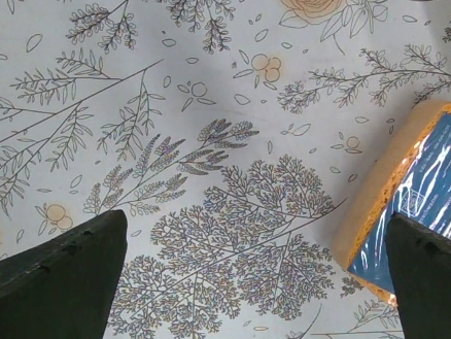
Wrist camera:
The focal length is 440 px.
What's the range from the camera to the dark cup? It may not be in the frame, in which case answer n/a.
n/a
Is the sponge at 439,185 leftward or rightward of the gripper? It may not be in the frame, in which case answer n/a.
right
